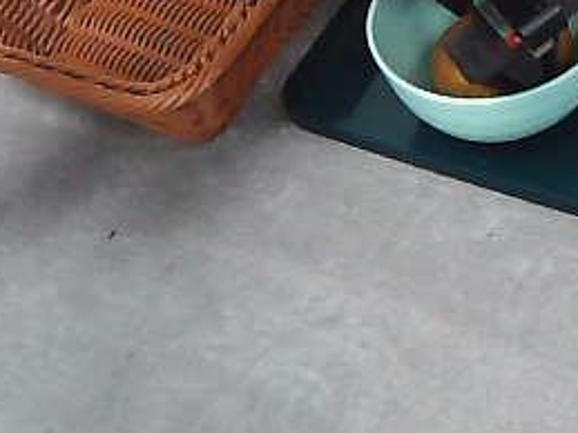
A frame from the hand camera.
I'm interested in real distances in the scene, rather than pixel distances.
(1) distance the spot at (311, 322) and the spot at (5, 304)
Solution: 6.4 inches
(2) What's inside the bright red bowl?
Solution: The bowl is actually light green, and it holds something black and an orange-brown item.
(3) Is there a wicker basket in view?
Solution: Yes, at the top left.
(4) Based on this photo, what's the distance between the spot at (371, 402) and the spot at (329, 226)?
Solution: 4.1 inches
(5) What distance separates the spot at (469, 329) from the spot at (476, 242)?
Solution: 1.9 inches
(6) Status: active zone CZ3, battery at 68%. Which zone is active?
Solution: The active zone is CZ3.
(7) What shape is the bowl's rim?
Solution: Round
